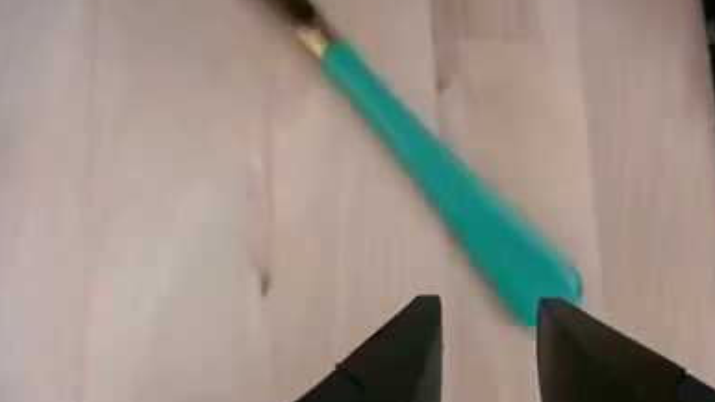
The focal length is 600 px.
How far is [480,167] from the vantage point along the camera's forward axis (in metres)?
0.174

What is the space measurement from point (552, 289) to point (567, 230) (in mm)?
21

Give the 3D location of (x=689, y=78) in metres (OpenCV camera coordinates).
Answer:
(0.109, -0.040, 0.188)

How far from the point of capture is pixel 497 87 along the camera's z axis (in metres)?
0.180

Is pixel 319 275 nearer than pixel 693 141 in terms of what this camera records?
Yes

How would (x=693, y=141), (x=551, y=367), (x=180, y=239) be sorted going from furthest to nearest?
(x=693, y=141) → (x=180, y=239) → (x=551, y=367)

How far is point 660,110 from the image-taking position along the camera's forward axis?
184 mm

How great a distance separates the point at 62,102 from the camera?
6.53 inches

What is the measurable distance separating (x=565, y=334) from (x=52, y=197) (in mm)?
134

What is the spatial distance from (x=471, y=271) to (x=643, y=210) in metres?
0.059

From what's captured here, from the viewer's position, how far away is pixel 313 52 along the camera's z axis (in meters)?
0.175

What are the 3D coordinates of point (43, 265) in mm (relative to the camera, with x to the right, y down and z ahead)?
(-78, 16, 157)

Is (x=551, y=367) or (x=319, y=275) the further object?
(x=319, y=275)

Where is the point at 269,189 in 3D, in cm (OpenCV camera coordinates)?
(-2.3, -0.3, 16.6)

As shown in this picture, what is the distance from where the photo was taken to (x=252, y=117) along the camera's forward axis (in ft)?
0.558

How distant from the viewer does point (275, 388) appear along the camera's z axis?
6.13 inches

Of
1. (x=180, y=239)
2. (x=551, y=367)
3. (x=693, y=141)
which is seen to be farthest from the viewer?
(x=693, y=141)

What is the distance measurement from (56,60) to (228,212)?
0.061 meters

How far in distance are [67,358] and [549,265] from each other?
0.127 m

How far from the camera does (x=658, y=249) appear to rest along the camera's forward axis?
0.174 meters

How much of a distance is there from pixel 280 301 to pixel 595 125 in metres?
0.108

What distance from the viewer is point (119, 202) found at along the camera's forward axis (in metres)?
0.162

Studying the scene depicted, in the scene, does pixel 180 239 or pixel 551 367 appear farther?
pixel 180 239
